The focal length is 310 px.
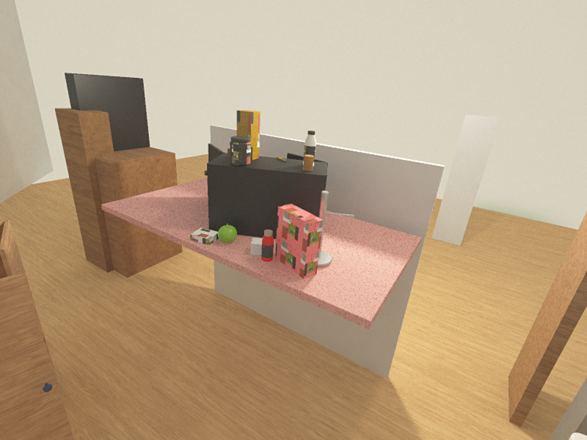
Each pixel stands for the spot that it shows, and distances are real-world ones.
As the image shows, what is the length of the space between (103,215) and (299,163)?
184.7 centimetres

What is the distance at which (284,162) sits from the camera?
1338 millimetres

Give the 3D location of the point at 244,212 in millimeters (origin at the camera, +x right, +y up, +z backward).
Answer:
(-198, 31, -1279)

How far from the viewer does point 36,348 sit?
1.077 m

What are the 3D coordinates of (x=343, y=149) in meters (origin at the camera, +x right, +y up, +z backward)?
(0.244, 0.349, -1.550)

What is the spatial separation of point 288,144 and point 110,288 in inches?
70.40

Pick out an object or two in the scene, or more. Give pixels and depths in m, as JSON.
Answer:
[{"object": "box", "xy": [249, 129], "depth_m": 1.270}, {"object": "jar", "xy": [240, 150], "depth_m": 1.199}]

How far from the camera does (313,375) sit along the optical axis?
5.915ft

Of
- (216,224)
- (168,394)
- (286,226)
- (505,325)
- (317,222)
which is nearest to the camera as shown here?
(317,222)

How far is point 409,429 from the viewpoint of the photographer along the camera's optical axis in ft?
5.105

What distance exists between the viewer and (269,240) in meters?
1.110

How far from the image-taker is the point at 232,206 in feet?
4.179

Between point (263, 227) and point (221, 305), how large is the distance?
1.239 m

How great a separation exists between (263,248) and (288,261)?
0.104 m

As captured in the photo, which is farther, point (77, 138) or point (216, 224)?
point (77, 138)

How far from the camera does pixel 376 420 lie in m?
1.585

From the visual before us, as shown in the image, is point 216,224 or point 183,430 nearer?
point 216,224

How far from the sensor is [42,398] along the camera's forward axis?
3.767 ft
